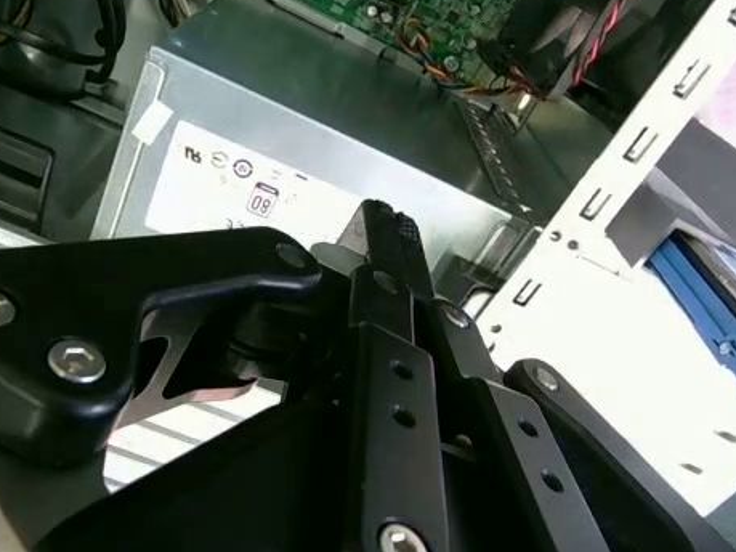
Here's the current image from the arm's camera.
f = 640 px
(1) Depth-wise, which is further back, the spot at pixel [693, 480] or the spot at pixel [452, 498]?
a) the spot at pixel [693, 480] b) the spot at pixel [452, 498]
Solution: a
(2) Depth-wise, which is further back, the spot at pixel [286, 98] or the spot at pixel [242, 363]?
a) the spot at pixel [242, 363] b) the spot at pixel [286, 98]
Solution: b
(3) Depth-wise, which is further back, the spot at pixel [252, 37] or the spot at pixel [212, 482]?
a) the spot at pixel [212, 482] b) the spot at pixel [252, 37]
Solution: b
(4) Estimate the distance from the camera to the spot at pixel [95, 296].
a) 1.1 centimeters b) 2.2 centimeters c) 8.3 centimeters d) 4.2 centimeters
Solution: c
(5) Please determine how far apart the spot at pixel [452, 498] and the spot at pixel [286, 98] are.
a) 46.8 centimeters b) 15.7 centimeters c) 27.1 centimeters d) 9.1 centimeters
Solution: b
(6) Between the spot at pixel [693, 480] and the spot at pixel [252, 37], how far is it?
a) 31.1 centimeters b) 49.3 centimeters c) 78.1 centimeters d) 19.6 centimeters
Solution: b
